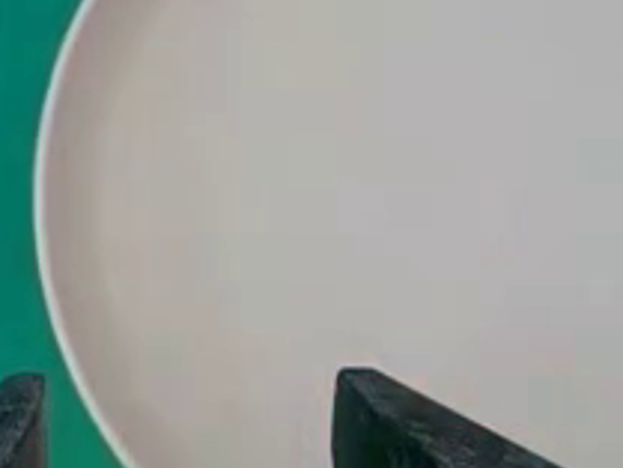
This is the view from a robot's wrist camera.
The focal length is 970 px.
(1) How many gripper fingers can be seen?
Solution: Two gripper fingers.
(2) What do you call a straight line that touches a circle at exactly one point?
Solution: It is called a tangent.
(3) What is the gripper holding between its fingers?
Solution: Nothing, it's empty.
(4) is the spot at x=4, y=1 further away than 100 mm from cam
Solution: Yes.
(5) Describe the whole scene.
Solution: A pale, round plate or shallow dish with a raised rim fills most of the view, and the part of it in view looks empty. It lies on a green surface that shows along the left side. Two dark gripper fingertips poke in from the bottom edge.
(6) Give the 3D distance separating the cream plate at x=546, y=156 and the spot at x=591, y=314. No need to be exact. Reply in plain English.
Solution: Looks like 36 mm.
